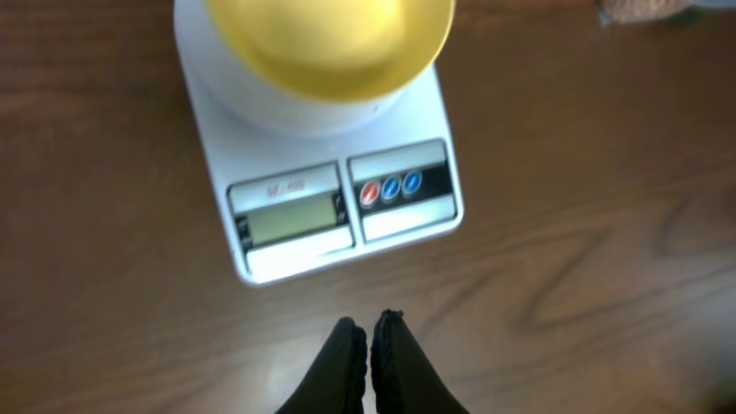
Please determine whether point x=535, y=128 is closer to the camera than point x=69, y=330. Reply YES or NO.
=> NO
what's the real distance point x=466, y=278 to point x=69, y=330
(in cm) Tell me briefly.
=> Somewhere around 25.2 centimeters.
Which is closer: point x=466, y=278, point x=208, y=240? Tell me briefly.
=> Should be point x=208, y=240.
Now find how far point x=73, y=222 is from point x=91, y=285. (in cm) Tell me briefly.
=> Roughly 3.9 centimeters.
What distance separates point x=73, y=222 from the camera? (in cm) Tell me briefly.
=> That's 21.6 centimeters.
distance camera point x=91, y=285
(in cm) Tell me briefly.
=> Estimated at 21.7 centimeters.
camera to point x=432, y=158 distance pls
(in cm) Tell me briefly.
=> I'd estimate 24.7 centimeters.
